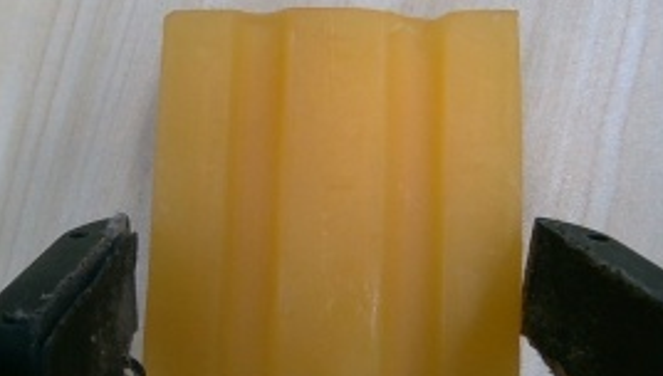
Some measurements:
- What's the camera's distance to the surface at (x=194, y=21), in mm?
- It's roughly 109 mm from the lens.
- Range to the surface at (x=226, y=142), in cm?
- The surface at (x=226, y=142) sits about 10.5 cm away.
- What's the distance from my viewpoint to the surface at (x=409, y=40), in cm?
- Roughly 11.0 cm.
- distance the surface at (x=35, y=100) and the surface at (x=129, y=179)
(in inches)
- I get 1.3 in.
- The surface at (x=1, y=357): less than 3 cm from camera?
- No
